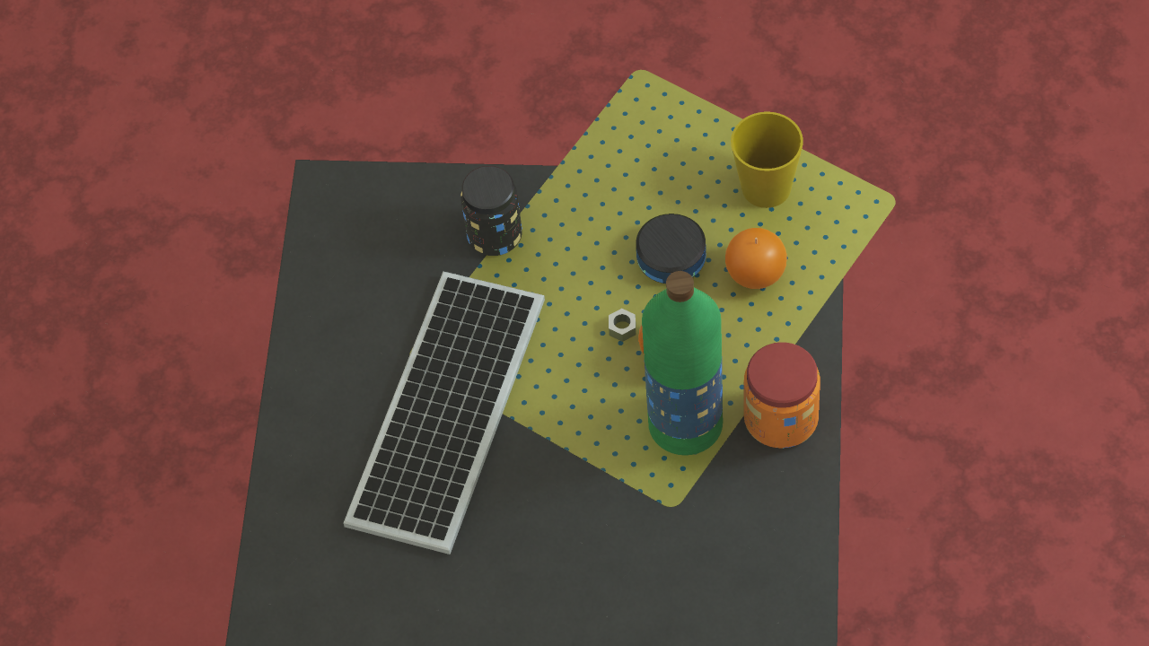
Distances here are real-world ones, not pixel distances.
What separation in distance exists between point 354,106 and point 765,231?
1.457 m

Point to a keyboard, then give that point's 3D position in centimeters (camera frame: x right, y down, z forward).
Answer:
(444, 413), at (-15.3, 10.7, 317.5)

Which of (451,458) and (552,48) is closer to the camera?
(451,458)

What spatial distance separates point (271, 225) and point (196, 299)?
0.589 feet

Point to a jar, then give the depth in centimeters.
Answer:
[491,211], 322.0 centimeters

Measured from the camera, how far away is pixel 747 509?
10.194 feet

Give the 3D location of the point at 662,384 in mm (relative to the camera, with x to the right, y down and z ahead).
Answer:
(98, 69, 3020)

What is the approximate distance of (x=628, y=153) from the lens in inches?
132.85

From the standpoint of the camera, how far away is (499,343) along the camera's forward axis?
10.568ft

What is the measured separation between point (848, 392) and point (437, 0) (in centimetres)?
104.1

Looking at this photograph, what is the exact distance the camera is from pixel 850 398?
13.730ft

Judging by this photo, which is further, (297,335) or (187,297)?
(187,297)

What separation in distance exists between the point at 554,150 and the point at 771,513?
1.473 metres

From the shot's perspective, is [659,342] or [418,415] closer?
[659,342]

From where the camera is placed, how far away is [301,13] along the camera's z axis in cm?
463.8

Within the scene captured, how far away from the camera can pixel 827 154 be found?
4.426 m

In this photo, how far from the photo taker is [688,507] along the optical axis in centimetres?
311.2

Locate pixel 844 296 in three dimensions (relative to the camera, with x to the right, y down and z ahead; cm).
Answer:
(43.0, -4.2, 428.2)

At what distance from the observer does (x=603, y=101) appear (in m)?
4.506
